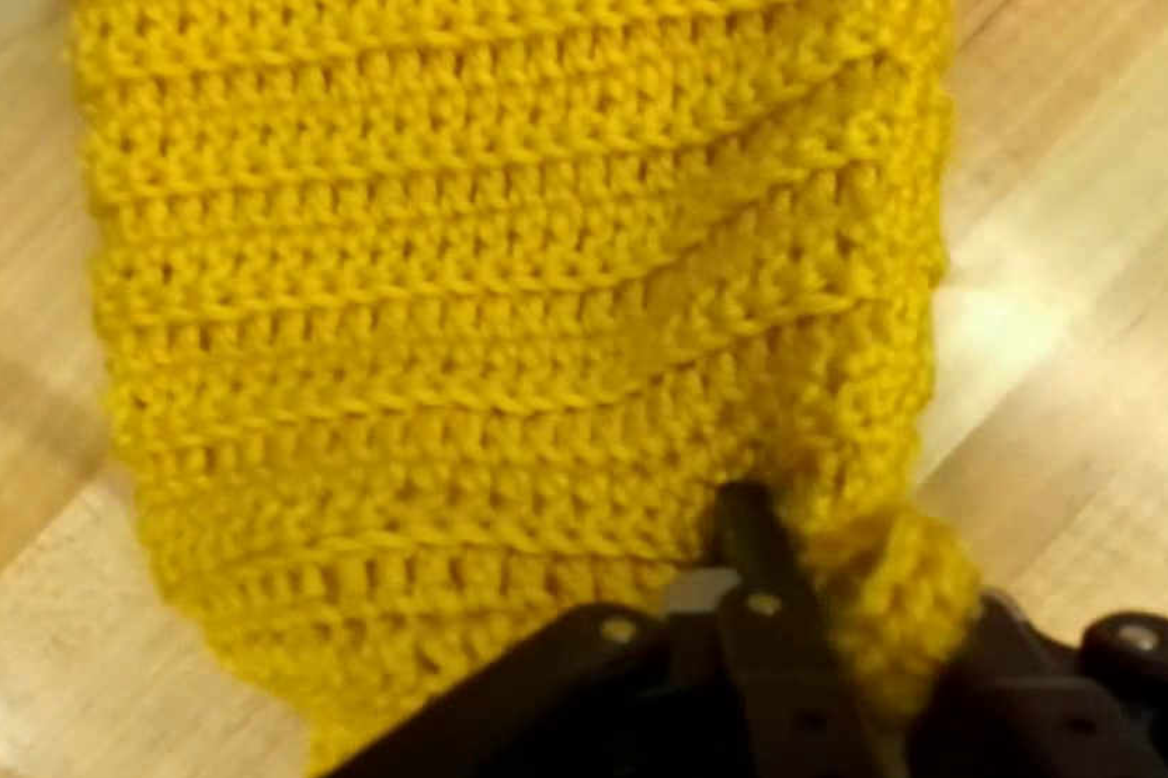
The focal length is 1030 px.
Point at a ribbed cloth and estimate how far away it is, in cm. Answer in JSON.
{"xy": [483, 266], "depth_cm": 18.9}
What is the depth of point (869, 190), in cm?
16.7
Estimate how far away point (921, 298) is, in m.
0.17
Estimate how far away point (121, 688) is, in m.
0.21
